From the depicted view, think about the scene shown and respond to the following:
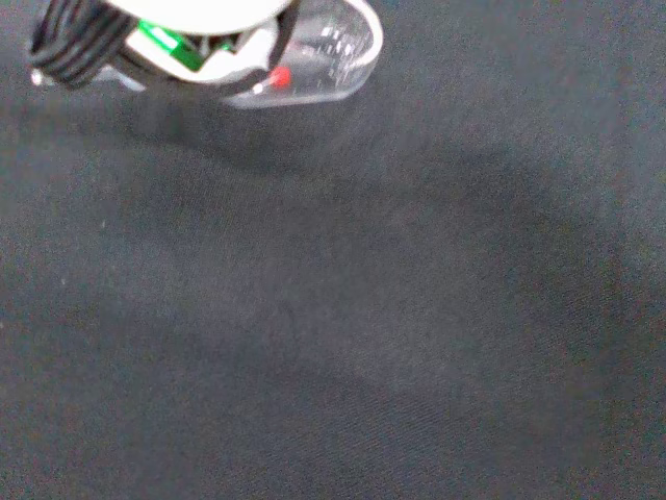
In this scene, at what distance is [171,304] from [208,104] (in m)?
0.07

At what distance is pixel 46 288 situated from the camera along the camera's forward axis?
17.9cm

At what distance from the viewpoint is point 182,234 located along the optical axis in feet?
0.62

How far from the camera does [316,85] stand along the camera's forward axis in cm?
21.3

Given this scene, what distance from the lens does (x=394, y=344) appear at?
178 millimetres

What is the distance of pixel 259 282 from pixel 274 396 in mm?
33

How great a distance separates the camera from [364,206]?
195 millimetres

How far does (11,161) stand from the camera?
19.5 centimetres

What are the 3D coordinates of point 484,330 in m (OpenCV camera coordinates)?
(0.042, 0.023, 0.181)

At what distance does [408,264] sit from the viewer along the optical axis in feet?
0.62

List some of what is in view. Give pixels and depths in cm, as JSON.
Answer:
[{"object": "weighing funnel", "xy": [328, 58], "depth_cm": 21.6}]

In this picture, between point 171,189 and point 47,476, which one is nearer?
point 47,476

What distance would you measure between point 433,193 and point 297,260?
0.05 metres

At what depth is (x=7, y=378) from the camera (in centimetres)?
16.8

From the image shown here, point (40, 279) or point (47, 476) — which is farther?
point (40, 279)

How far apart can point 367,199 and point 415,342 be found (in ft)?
0.15

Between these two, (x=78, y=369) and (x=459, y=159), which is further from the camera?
(x=459, y=159)

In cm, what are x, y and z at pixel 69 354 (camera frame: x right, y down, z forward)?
(-7.1, 2.8, 17.1)
